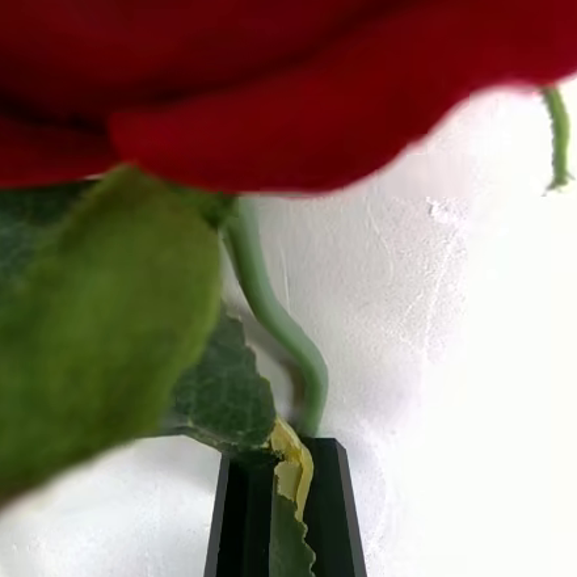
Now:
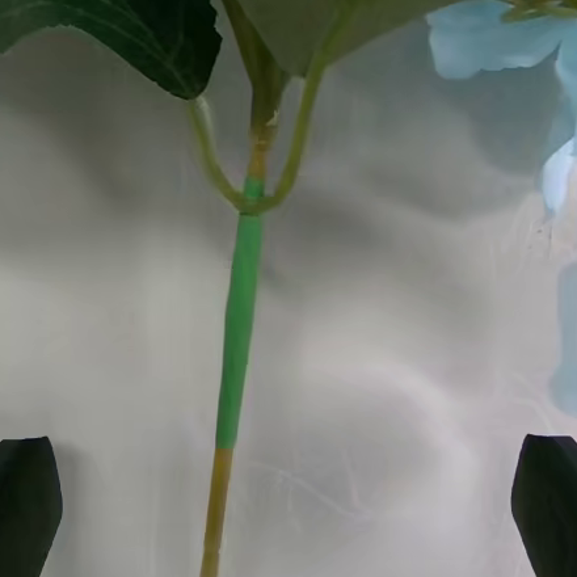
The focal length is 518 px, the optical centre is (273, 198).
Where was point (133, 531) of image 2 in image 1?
out of view
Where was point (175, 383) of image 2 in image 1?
out of view
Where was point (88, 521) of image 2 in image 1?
out of view
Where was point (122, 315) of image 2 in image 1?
out of view
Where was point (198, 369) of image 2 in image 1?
out of view
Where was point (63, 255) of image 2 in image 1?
out of view
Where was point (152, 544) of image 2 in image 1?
out of view
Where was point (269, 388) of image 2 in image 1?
out of view
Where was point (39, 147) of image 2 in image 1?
out of view
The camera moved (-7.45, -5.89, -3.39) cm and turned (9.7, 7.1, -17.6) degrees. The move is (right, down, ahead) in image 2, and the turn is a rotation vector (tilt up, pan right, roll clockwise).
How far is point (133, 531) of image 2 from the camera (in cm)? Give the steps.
In image 1: out of view, so can't triangulate
Depth ≈ 11.4 cm
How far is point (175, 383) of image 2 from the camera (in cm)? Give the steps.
In image 1: out of view, so can't triangulate
Depth ≈ 11.3 cm
